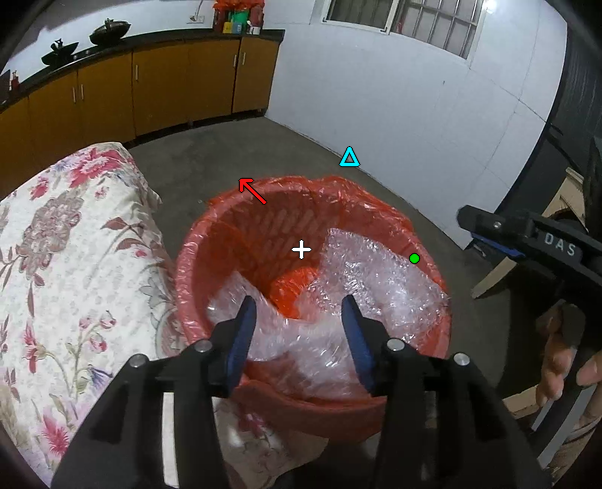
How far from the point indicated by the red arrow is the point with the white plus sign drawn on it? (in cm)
91.6 centimeters
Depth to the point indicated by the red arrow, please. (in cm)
114.9 centimeters
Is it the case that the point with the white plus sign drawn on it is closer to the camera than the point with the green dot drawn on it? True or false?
False
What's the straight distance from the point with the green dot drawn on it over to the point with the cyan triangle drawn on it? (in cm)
140.1 centimeters
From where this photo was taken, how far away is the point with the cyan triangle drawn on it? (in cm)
149.8 centimeters
